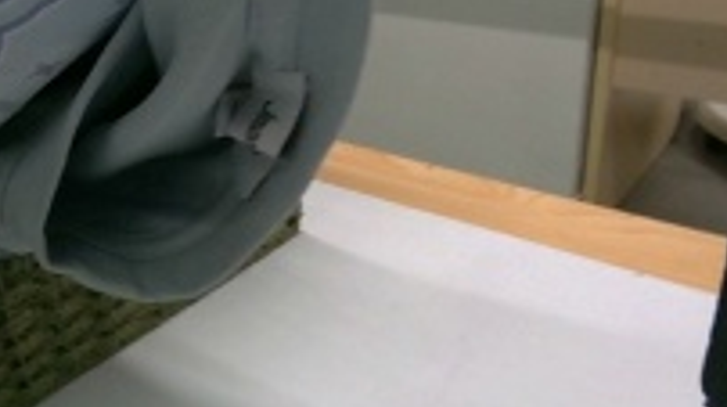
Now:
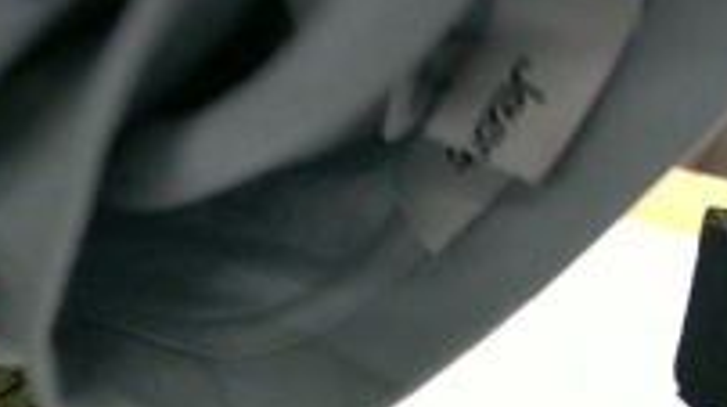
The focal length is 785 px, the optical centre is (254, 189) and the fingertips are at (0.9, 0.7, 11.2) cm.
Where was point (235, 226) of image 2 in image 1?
[148, 193]
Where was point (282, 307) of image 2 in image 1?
[171, 234]
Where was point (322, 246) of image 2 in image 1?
[195, 201]
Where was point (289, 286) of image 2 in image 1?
[175, 222]
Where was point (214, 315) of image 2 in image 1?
[133, 238]
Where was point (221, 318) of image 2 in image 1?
[137, 240]
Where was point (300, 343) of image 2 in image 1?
[179, 252]
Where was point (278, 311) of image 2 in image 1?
[169, 236]
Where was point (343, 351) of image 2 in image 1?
[200, 254]
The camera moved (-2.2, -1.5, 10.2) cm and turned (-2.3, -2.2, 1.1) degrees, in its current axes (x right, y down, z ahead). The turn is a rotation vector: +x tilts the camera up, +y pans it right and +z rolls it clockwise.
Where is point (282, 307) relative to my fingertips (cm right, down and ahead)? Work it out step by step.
In image 1: (171, 234)
Lens distortion: small
Without the rotation = (171, 234) rotated by (2.3, 2.2, -1.1) degrees = (202, 204)
Disparity in y = 204 - 307 = -103 px
Pixels from centre = 204 - 189 = 15 px
Depth = (focal length · move down - pixels from centre · move ahead) / disparity = (785 · (-1.5) - 15 · 10.2) / (-103) = (-1177.5 - 153) / (-103) = -1330.5 / (-103) = 12.9 cm
Right of the camera = (x - centre x) · depth / focal length = (282 - 254) · 12.9 / 785 = 0.5 cm
Down from the camera = (y - centre y) · depth / focal length = (307 - 189) · 12.9 / 785 = 1.9 cm
Offset = (right, down, depth) - fingertips = (0.5, 1.9, 12.9) - (0.9, 0.7, 11.2) = (-0.4, 1.2, 1.7) cm
Between the fingers? maybe
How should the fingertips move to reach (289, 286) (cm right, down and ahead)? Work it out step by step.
In image 1: (175, 222)
Lens distortion: small
Without the rotation = (175, 222) rotated by (2.3, 2.2, -1.1) degrees = (206, 192)
Disparity in y = 192 - 286 = -94 px
Pixels from centre = 192 - 189 = 3 px
Depth = (focal length · move down - pixels from centre · move ahead) / disparity = (785 · (-1.5) - 3 · 10.2) / (-94) = (-1177.5 - 30.6) / (-94) = -1208.1 / (-94) = 12.9 cm
Right of the camera = (x - centre x) · depth / focal length = (289 - 254) · 12.9 / 785 = 0.6 cm
Down from the camera = (y - centre y) · depth / focal length = (286 - 189) · 12.9 / 785 = 1.6 cm
Offset = (right, down, depth) - fingertips = (0.6, 1.6, 12.9) - (0.9, 0.7, 11.2) = (-0.3, 0.9, 1.7) cm
Between the fingers? maybe
